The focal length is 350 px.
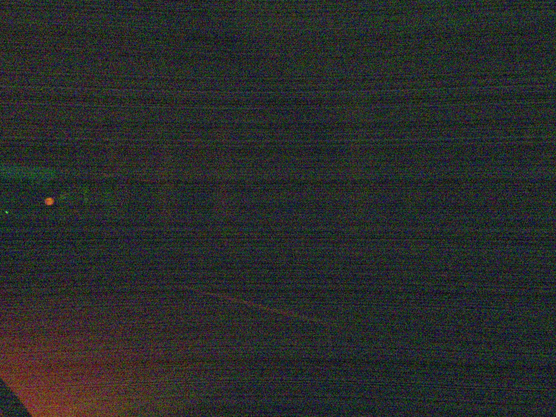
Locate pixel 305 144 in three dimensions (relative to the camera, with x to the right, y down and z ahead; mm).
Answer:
(1689, -3843, 21343)

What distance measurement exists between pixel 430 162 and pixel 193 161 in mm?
18089

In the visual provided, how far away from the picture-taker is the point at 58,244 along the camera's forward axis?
53.8 feet

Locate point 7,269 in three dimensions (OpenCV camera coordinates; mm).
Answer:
(-7227, 1588, 9019)

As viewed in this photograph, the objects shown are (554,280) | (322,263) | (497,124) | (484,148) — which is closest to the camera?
(554,280)

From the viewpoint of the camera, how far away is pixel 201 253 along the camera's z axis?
1193 centimetres

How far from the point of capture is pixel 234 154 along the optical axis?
14840 mm

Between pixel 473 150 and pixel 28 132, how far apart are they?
25.6 meters

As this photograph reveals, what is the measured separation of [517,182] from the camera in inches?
1140

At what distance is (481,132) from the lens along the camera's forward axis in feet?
60.0

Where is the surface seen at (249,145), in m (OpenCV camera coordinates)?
(-1.72, -3.69, 20.84)

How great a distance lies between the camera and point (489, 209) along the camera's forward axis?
27142 millimetres

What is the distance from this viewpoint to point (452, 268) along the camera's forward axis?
8.62 metres

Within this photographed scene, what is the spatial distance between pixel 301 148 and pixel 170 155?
8.48 m

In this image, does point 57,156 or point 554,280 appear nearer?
point 554,280

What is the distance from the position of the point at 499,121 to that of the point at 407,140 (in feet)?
14.0

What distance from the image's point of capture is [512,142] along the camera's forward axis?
2131cm

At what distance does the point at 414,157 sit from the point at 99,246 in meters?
20.6

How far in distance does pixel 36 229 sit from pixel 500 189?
39148 millimetres

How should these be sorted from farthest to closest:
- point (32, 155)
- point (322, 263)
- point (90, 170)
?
point (90, 170) → point (32, 155) → point (322, 263)

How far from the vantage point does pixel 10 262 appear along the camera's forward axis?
10.5 m

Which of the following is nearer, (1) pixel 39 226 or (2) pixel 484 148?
(2) pixel 484 148

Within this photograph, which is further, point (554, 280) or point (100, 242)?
point (100, 242)
